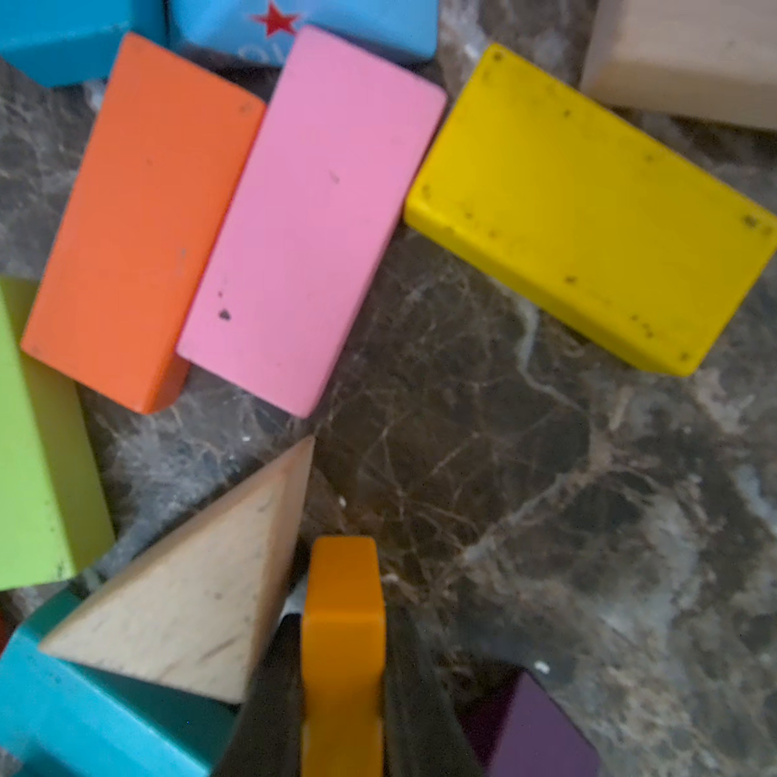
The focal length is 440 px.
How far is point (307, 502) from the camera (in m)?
0.101
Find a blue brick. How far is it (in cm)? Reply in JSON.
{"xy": [81, 721], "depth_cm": 9.7}
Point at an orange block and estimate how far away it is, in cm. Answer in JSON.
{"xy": [176, 120], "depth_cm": 8.0}
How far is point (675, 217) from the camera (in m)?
0.075
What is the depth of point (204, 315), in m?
0.083
